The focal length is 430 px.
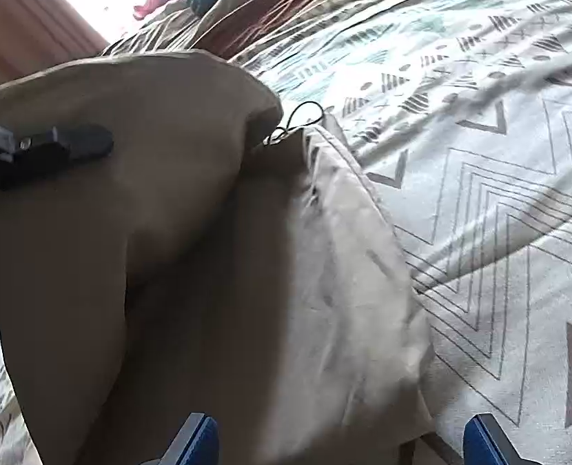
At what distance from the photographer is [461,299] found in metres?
0.246

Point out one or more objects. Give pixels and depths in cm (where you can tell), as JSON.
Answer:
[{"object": "bedspread", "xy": [517, 230], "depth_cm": 25.5}, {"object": "lifted beige garment", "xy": [179, 230]}]

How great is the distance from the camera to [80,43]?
1562 millimetres

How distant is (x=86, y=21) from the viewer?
1.515m

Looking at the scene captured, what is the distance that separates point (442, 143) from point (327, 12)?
63.7 centimetres

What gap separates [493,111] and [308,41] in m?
0.508

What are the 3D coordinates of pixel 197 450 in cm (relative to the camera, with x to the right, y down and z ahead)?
(-2.4, 5.3, 9.8)

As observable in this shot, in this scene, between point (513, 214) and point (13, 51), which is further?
point (13, 51)

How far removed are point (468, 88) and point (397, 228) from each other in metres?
0.194

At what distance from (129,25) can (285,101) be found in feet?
4.952

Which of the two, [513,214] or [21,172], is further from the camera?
[513,214]

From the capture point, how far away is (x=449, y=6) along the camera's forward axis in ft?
1.918

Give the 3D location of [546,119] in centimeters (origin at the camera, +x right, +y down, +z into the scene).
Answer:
(21.3, -10.6, 31.5)

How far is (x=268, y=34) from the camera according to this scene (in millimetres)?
918

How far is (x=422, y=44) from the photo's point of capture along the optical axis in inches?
20.90

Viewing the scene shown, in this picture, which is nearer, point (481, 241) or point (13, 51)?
point (481, 241)

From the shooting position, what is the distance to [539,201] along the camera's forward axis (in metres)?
0.261

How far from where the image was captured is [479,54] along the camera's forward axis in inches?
17.36
